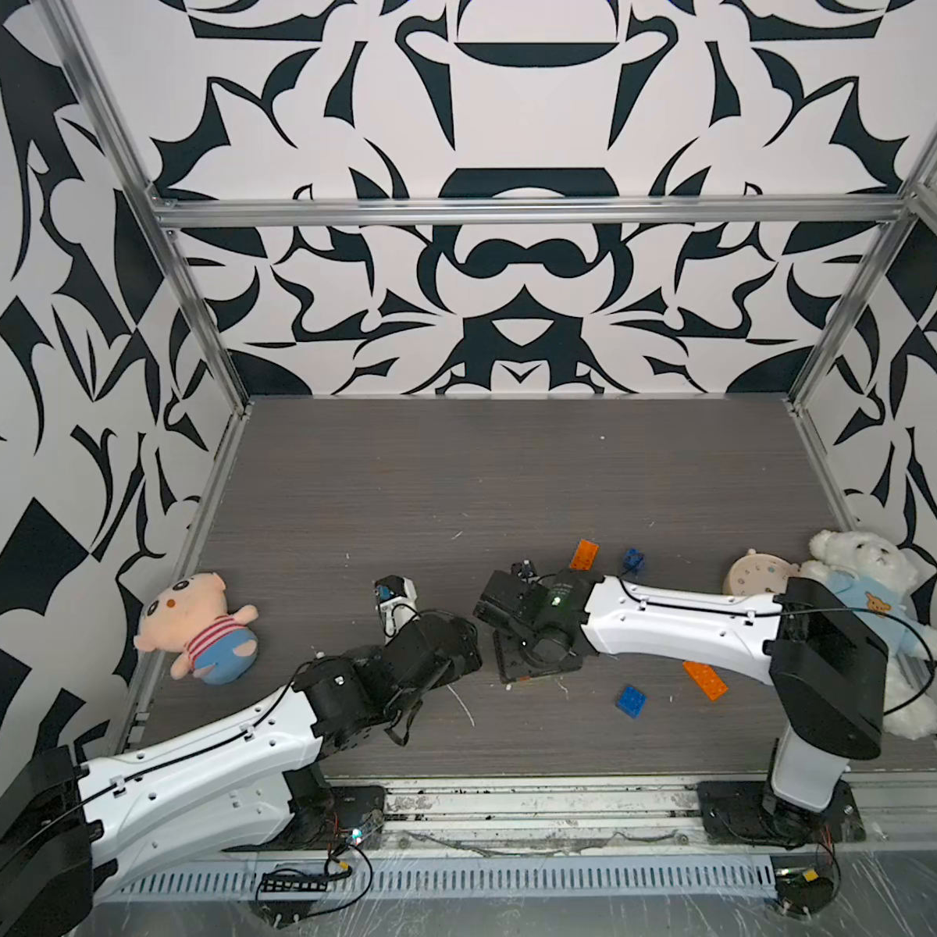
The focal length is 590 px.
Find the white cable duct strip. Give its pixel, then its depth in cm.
(720, 871), 72.2 cm
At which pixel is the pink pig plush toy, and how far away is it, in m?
(217, 643), 0.823 m
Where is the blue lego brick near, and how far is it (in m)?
(632, 702), 0.829 m
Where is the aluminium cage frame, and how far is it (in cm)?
(507, 815), 76.7 cm
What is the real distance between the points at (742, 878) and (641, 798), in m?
0.139
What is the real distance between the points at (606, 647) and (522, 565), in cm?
22.4
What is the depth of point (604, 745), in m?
0.815
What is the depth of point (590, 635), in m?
0.572
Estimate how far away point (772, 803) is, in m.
0.663
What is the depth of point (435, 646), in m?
0.601
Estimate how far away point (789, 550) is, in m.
0.981
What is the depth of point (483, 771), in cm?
79.2
